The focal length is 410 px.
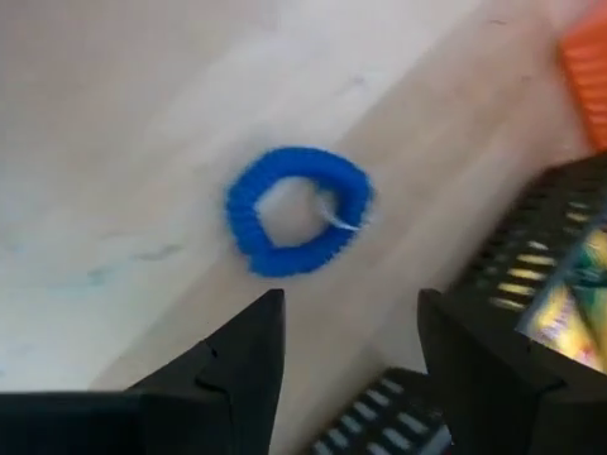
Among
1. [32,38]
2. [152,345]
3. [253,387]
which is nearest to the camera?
[253,387]

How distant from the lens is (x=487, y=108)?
0.577 ft

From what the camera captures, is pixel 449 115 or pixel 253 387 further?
pixel 449 115

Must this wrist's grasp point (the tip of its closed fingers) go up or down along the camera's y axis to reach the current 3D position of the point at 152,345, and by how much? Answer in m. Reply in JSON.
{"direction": "down", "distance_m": 0.018}

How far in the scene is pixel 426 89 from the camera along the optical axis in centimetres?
16.2

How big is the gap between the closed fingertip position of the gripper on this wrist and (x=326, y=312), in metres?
0.050

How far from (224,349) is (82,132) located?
0.084 meters

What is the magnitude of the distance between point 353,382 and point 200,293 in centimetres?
7.4

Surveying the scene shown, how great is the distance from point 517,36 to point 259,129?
0.416ft

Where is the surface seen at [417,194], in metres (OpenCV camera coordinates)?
(0.047, -0.014, 0.167)

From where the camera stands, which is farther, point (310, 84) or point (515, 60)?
point (515, 60)

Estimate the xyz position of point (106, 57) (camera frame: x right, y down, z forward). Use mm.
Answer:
(-56, -49, 118)

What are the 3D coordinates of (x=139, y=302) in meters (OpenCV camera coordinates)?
(-0.052, 0.024, 0.130)

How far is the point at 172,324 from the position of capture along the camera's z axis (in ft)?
0.442

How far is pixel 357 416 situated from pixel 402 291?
0.172 feet

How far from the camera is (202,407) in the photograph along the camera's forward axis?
0.049 metres

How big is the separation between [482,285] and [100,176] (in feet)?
0.453

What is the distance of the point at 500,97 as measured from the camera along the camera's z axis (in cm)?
17.8

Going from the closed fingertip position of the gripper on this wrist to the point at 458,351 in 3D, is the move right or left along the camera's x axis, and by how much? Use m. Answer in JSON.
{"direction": "right", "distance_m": 0.019}

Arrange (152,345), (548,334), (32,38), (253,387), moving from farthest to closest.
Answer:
(548,334) > (152,345) > (32,38) > (253,387)

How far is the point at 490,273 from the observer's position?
158mm

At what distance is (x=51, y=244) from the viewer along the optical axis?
0.119 metres

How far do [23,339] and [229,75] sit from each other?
10.0 cm

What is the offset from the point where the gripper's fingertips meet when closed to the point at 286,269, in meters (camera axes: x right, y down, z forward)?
(-0.019, -0.005, 0.035)

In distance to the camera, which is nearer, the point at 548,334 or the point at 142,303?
the point at 142,303

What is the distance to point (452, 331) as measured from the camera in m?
0.084

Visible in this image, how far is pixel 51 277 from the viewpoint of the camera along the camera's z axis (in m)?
0.120
